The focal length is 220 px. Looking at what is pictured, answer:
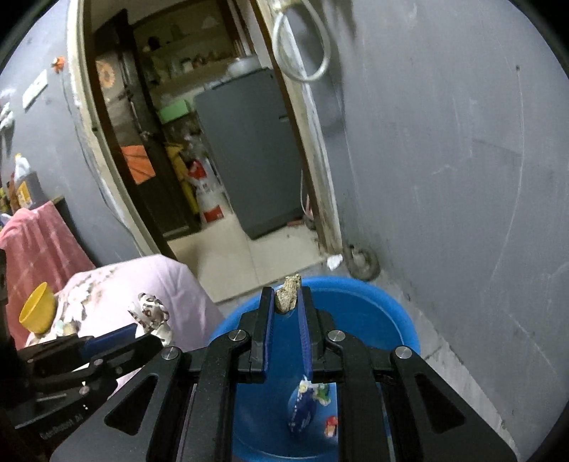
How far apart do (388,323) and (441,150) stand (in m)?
0.359

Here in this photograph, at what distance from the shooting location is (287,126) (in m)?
0.992

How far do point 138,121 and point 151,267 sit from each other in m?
1.367

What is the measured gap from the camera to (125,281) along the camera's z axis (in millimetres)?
276

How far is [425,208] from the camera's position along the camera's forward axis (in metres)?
0.459

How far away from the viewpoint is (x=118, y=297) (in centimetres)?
24.5

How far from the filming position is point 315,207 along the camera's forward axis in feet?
2.998

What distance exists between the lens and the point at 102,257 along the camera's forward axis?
2.140 feet

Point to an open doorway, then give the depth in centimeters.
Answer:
(213, 213), 159.5 centimeters

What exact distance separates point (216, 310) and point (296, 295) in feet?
1.040

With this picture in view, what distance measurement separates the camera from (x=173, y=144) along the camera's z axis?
136.1 cm

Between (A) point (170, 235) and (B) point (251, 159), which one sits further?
(A) point (170, 235)

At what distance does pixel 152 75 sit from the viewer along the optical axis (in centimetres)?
122.8

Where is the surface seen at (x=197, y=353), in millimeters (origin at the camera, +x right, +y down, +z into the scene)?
(-33, 45, 72)

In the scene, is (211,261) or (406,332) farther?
(211,261)

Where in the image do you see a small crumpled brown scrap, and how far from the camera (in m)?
(289, 293), 0.131 m

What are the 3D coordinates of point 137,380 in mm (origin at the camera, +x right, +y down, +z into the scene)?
(-48, 47, 48)

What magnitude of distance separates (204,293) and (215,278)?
29.03 inches

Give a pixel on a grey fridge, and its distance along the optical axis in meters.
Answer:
(256, 153), 1.010 meters

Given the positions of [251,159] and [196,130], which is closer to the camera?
[251,159]

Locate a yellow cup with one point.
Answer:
[37, 307]
